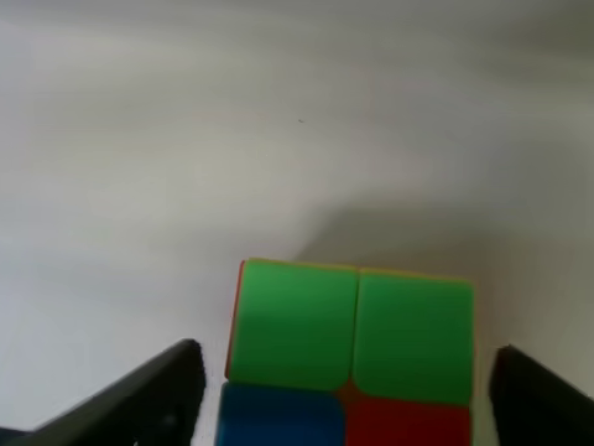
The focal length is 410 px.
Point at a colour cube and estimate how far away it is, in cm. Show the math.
Location: (352, 354)
Edges: (229, 352), (473, 361)
Size in pixels = √((473 - 229)² + (361 - 352)²) = 244 px
Real size ≈ 5.5 cm
Depth = focal length · real size / size in pixels = 410 · 5.5 / 244 = 9.2 cm
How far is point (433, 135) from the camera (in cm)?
16.1
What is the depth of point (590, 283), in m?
0.153
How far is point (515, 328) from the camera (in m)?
0.149
